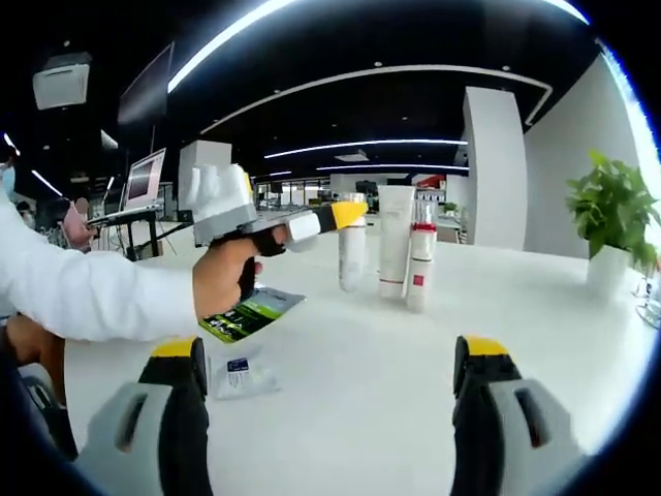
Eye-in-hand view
estimated depth of the white table @ <434, 362> (cm): 18.6
estimated depth of the tall white tube @ <394, 240> (cm): 32.9
estimated depth of the spot at <404, 330> (cm): 25.5
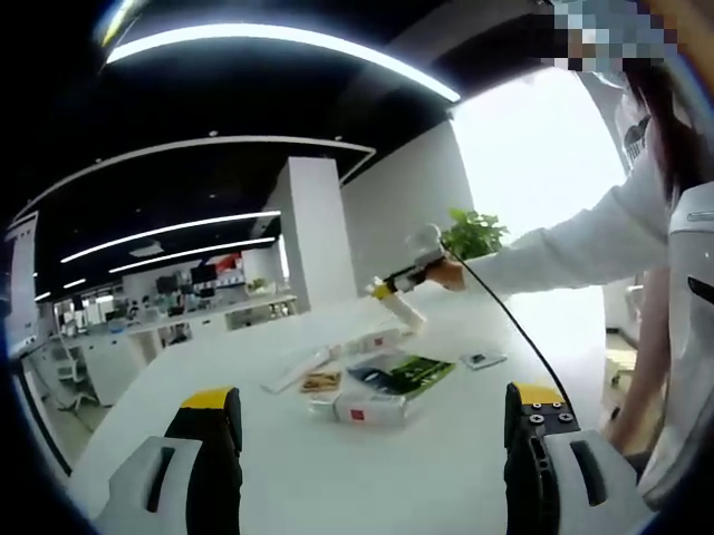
estimated depth of the white box @ <359, 410> (cm): 23.8
estimated depth of the green packet @ <404, 372> (cm): 34.7
estimated depth of the spot at <349, 174> (cm): 316.8
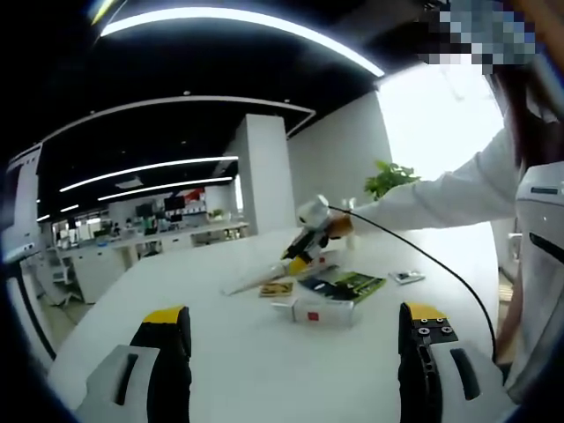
estimated depth of the spot at <414, 211> (cm): 31.3
estimated depth of the white box @ <315, 310> (cm): 23.7
estimated depth of the tube @ <249, 285> (cm): 40.6
